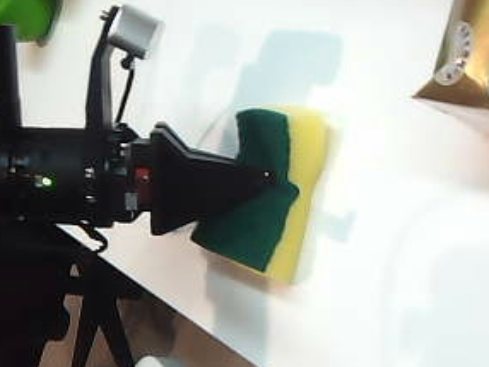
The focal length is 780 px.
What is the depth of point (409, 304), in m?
0.39
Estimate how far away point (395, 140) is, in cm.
41.1
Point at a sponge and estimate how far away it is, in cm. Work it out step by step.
Location: (260, 234)
Edges: (240, 263), (299, 108)
Size in the image = sqrt((299 - 240)^2 + (263 - 108)^2) = 166 px
Actual size: about 10.2 cm
Distance from the camera = focal length * actual size / size in the image = 780 * 10.2 / 166 = 47.9 cm
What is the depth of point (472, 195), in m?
0.37
